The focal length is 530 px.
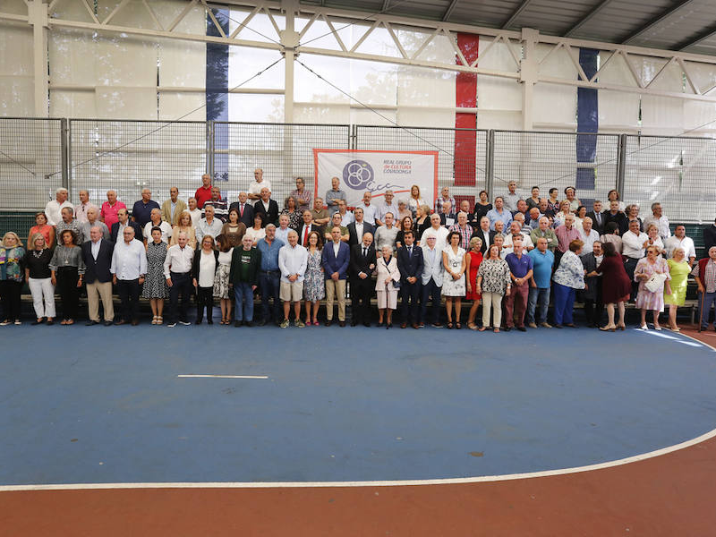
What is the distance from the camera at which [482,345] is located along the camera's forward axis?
8.22m

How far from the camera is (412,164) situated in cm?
1105

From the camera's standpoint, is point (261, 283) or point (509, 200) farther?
point (509, 200)

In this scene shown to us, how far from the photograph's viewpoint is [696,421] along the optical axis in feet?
16.8

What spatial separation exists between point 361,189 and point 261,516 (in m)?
8.32

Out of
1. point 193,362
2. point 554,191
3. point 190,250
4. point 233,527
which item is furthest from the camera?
point 554,191

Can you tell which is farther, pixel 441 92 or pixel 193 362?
pixel 441 92

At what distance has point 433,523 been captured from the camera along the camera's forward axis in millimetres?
3265

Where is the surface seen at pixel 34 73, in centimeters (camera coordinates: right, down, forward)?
(-855, -515, 1414)

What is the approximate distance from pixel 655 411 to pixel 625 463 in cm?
155

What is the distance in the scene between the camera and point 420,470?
12.9 ft

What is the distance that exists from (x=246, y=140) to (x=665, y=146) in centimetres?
1212

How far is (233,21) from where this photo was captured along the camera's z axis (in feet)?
48.6

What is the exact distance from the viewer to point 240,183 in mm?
12700

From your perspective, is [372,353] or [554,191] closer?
[372,353]

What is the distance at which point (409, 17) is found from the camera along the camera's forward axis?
50.7ft

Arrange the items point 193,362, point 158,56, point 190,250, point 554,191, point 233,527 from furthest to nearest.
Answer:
1. point 158,56
2. point 554,191
3. point 190,250
4. point 193,362
5. point 233,527

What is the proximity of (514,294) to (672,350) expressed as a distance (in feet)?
8.56

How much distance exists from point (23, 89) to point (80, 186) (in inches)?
198

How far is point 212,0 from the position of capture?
1469 cm

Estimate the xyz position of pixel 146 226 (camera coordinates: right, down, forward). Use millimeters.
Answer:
(-3884, -763, 9811)

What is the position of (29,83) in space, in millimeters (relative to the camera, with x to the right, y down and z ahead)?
(-8782, -4934, 14281)

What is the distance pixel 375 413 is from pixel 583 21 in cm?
1447
